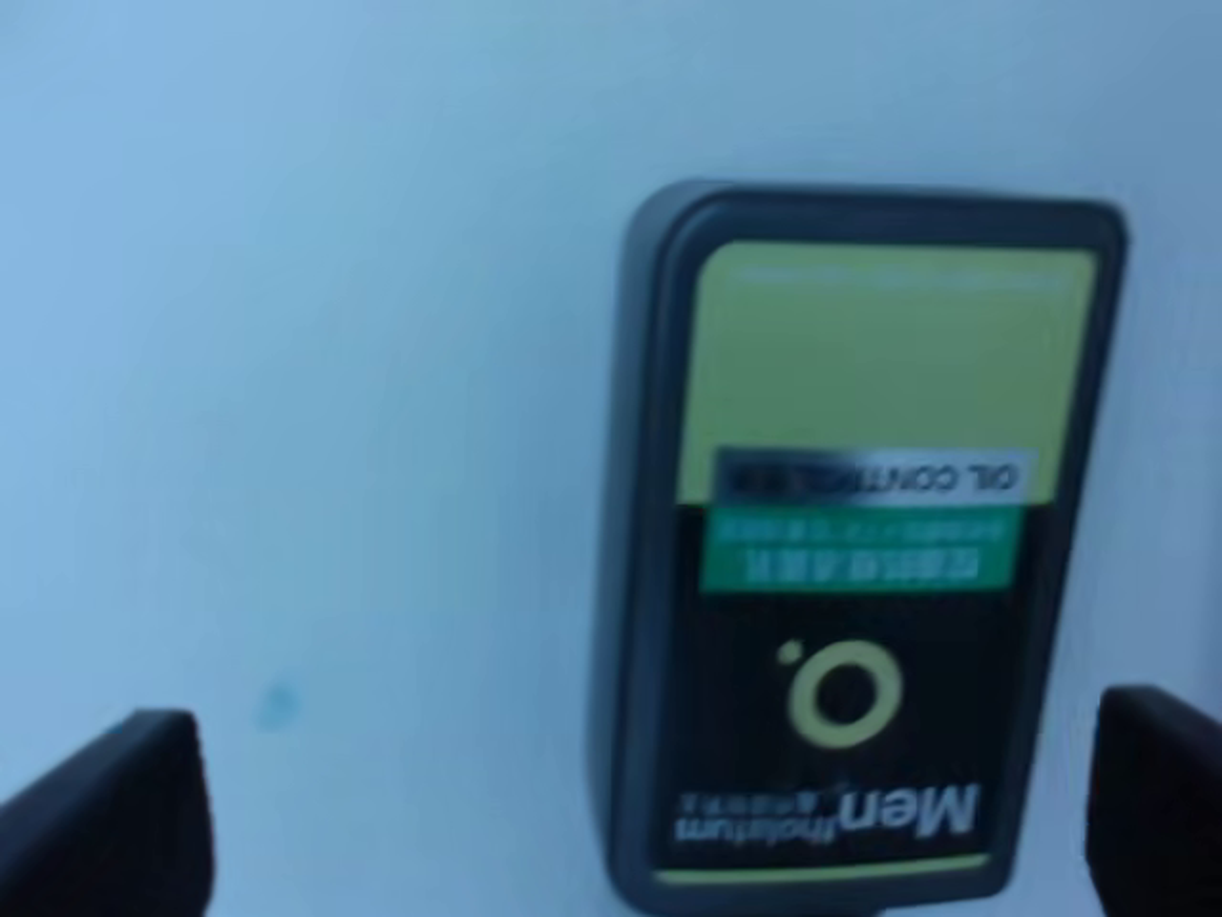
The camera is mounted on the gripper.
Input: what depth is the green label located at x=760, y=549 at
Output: Estimated at 19.0 centimetres.
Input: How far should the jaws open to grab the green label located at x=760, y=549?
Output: It measures about 1.5 centimetres.
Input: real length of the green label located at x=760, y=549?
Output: around 5.5 centimetres
